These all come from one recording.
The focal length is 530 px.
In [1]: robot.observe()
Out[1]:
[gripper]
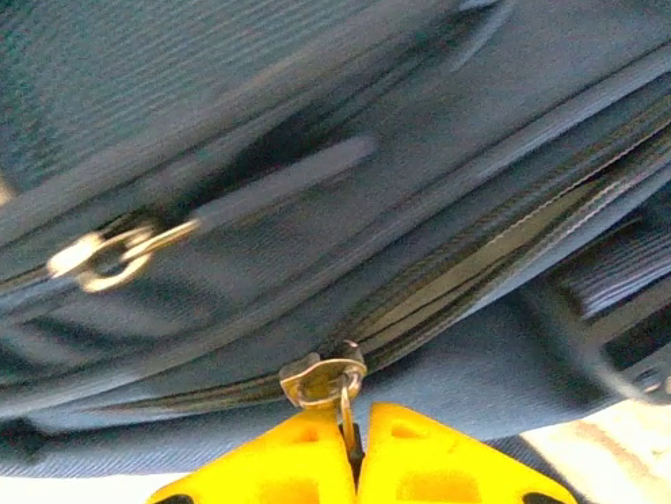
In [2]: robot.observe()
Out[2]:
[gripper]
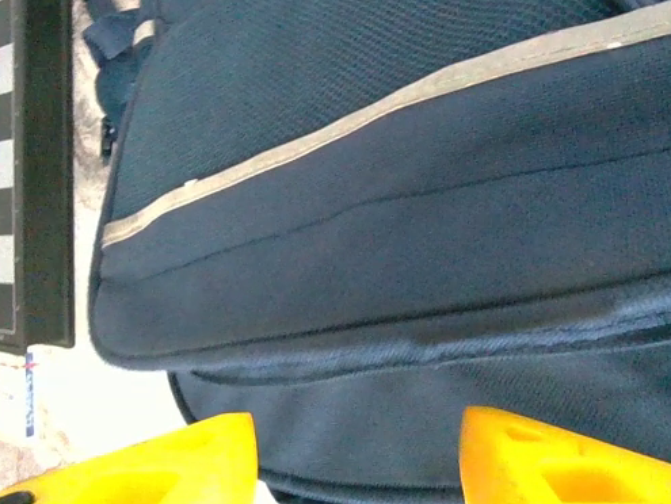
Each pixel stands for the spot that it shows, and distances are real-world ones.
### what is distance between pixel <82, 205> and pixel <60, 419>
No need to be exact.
About 19 centimetres

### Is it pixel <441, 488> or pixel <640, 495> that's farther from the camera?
Pixel <441, 488>

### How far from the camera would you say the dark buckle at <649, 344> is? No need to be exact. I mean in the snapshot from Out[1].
About 12 centimetres

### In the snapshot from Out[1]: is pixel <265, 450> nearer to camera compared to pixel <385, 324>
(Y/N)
Y

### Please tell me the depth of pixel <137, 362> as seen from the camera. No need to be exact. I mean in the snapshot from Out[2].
About 17 centimetres

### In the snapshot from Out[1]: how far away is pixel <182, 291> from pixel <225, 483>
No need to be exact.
About 4 centimetres

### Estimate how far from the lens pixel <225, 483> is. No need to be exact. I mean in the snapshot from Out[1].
About 7 centimetres

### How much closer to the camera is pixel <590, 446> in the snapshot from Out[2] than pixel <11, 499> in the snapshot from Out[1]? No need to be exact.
19 centimetres

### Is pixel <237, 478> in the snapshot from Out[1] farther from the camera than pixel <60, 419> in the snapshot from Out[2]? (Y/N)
N

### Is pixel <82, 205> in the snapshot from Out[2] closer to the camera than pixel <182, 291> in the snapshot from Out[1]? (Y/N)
N

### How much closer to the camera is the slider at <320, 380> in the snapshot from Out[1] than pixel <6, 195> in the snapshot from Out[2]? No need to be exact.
34 centimetres

